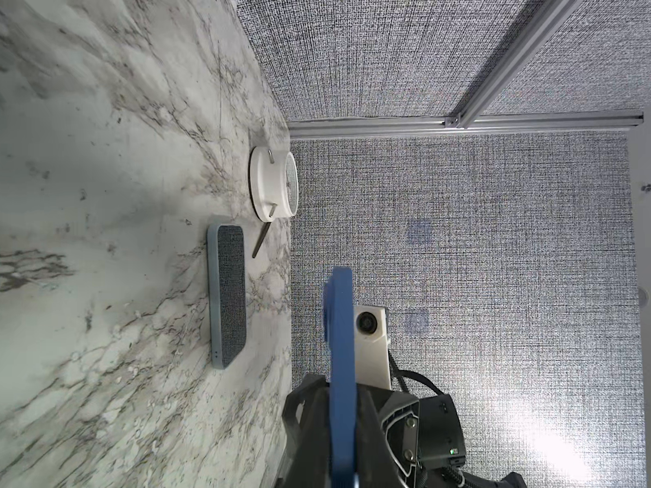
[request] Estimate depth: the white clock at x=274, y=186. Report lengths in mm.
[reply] 416 mm
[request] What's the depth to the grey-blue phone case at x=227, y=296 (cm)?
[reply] 30.7 cm
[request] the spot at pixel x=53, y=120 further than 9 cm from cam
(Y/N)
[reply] Y
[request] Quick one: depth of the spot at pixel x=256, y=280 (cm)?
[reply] 44.1 cm
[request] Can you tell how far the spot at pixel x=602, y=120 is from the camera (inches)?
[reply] 27.9 in
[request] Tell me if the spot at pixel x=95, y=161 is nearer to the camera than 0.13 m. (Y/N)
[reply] N
